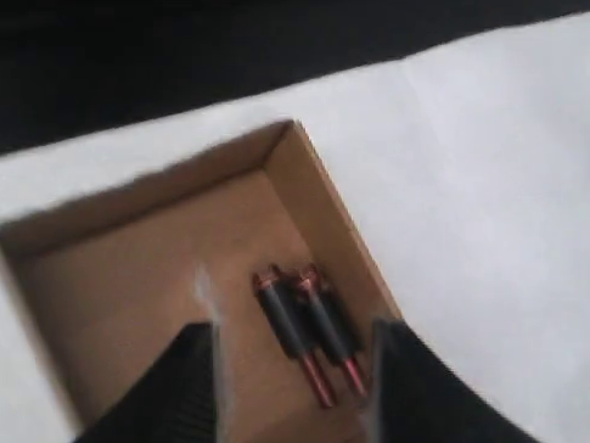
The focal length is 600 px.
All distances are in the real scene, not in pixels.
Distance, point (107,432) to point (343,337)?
~26.1 cm
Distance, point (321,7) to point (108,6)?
~14.3 cm
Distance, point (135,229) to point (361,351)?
~14.2 cm
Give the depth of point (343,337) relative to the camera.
~33.2 cm
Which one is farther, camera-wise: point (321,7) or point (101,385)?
point (321,7)
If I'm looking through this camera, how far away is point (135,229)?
~32.9 cm
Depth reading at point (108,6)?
~36.1 cm
